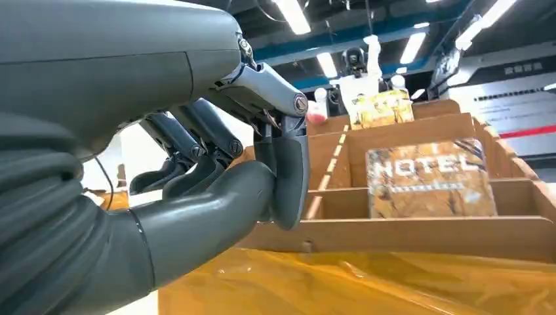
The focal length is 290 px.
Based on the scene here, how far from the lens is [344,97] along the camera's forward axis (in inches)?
81.21
